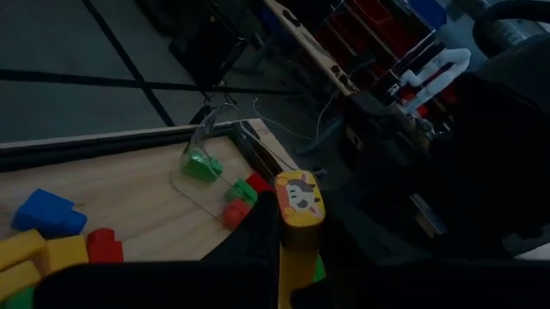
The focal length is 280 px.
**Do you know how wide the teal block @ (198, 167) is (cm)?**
4.1 centimeters

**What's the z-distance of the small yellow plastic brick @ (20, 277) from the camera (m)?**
0.252 meters

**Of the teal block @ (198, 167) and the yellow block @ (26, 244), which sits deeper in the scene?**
The teal block

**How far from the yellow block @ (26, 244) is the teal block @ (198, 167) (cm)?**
25.1 centimeters

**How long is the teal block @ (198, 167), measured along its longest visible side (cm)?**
6.4 centimeters

